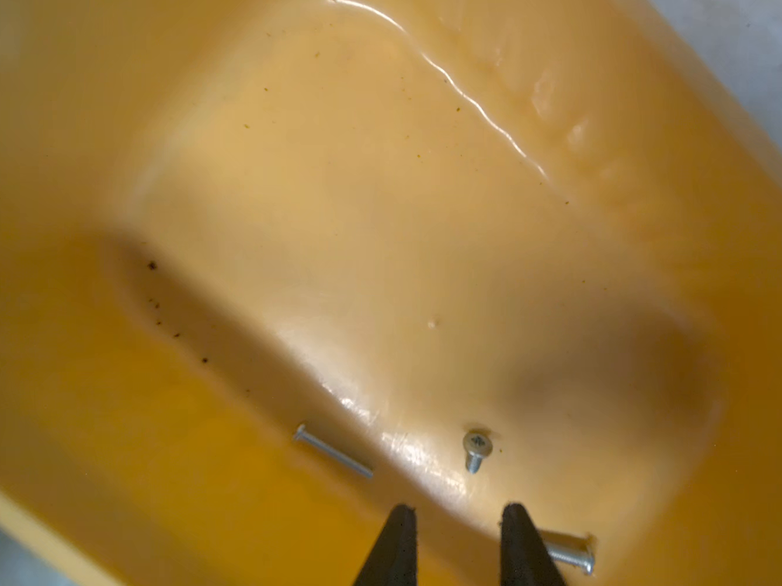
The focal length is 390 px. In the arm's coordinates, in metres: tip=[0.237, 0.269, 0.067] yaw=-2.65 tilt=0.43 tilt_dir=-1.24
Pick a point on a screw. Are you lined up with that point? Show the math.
Screw: pixel (475, 443)
Spot straight below the gripper: (428, 441)
Gap right in the image ≈ 0.018 m
Gap up in the image ≈ 0.000 m
Image right, in the arm's axes = (cos(yaw), sin(yaw)) = (cos(-2.65), sin(-2.65)) = (-0.882, -0.472)
Image up, in the arm's axes = (-sin(yaw), cos(yaw)) = (0.472, -0.882)
Move = gap right × image right + gap up × image up = 0.018 × (-0.882, -0.472) + 0.000 × (0.472, -0.882) = (-0.016, -0.008) m
Goal = tip + move = (0.237, 0.269) + (-0.016, -0.008) = (0.221, 0.261) m
Length of the move = √((-0.016)² + (-0.008)²) = 0.018 m
Lined up (within 0.02 m)? 0.018 < 0.02, so yes
